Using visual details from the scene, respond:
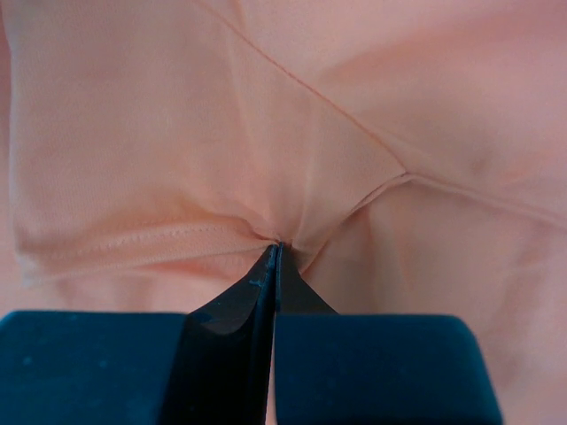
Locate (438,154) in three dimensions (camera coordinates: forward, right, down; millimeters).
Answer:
(131, 55, -21)

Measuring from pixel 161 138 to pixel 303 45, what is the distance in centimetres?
6.7

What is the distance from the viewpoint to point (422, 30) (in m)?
0.123

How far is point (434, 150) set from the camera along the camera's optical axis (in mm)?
131

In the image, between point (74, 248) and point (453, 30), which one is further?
point (74, 248)

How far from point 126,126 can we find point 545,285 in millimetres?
181

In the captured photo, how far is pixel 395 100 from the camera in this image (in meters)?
0.129

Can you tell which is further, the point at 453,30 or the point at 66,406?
the point at 453,30

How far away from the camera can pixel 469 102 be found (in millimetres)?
125

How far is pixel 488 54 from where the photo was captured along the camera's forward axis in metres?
0.124

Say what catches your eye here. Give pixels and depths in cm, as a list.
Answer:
- cloth (176,133): 14.1 cm

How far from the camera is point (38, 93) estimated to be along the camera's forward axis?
14.2 cm

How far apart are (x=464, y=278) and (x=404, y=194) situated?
0.043 meters

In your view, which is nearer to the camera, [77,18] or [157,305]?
[77,18]

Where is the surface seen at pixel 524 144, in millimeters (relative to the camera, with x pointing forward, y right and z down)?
(125, 85, -24)

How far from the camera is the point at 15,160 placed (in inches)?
5.86

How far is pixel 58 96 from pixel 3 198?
0.185ft

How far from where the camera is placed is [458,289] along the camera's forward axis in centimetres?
14.2
